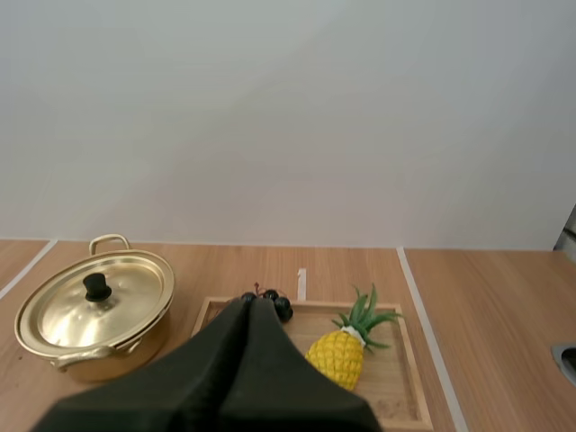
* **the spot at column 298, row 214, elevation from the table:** 6.4 cm.
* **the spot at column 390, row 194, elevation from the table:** 10.4 cm.
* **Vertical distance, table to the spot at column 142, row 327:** 7.4 cm.
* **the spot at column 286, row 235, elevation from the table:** 2.3 cm.
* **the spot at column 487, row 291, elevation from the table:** 0.0 cm.
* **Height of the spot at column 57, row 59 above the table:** 30.1 cm.
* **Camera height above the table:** 36.8 cm.
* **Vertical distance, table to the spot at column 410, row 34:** 32.4 cm.
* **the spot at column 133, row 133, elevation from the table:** 20.0 cm.
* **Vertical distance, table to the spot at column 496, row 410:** 0.0 cm.
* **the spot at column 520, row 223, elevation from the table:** 5.3 cm.
